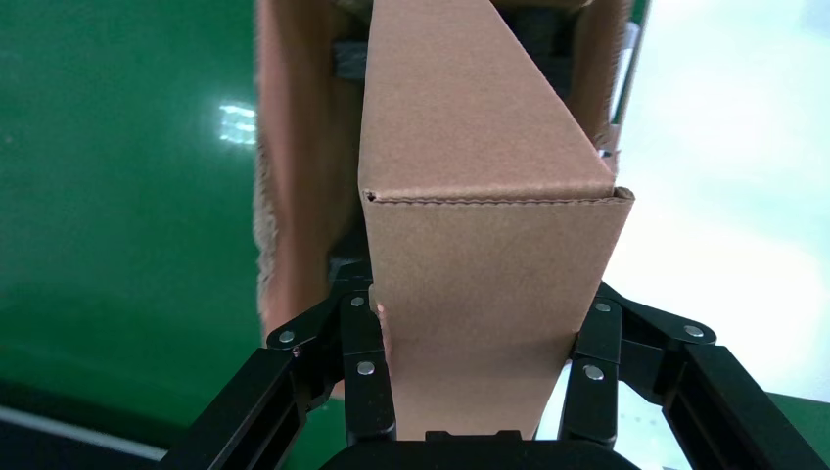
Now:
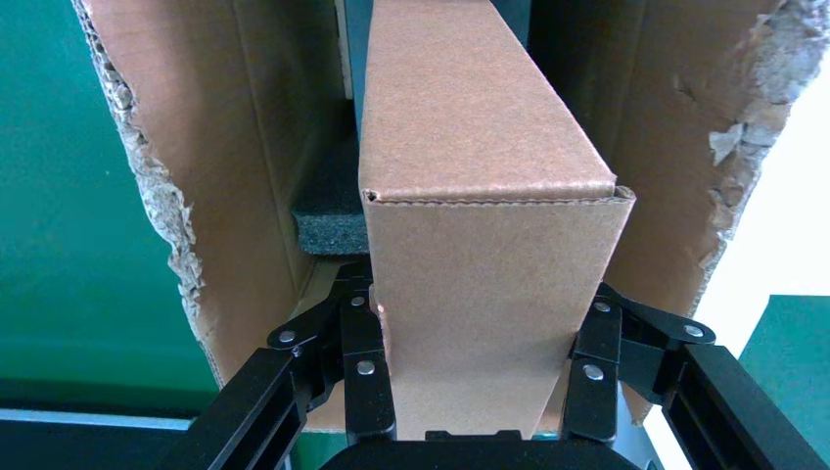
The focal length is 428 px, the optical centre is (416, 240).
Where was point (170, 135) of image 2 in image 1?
[276, 193]
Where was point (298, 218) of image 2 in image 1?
[329, 262]
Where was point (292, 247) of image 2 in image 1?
[321, 281]
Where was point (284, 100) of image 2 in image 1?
[336, 185]
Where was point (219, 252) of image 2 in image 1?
[282, 263]
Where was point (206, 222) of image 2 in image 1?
[280, 243]
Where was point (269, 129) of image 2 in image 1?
[324, 201]
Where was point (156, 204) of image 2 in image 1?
[260, 226]
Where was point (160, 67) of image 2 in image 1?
[279, 160]
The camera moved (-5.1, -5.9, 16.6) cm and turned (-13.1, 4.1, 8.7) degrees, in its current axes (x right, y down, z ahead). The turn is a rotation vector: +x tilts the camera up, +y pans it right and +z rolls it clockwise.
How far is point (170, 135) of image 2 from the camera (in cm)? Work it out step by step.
In image 1: (276, 193)
Lens distortion: small
Without the rotation = (276, 193) rotated by (13.1, -4.1, -8.7) degrees = (220, 114)
Disparity in x = 220 − 170 = 50 px
Pixels from centre = 220 − 416 = -196 px
Depth = (focal length × move right − pixels from centre × move ahead) ÷ disparity = (428 × (-5.1) − (-196) × 16.6) ÷ 50 = (-2182.8 − (-3253.6)) ÷ 50 = 1070.8 ÷ 50 = 21.4 cm
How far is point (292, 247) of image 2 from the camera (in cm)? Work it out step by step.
In image 1: (321, 281)
Lens distortion: small
Without the rotation = (321, 281) rotated by (13.1, -4.1, -8.7) degrees = (288, 199)
Disparity in y = 199 − 247 = -48 px
Pixels from centre = 199 − 240 = -41 px
Depth = (focal length × move down − pixels from centre × move ahead) ÷ disparity = (428 × (-5.9) − (-41) × 16.6) ÷ (-48) = (-2525.2 − (-680.6)) ÷ (-48) = -1844.6 ÷ (-48) = 38.4 cm
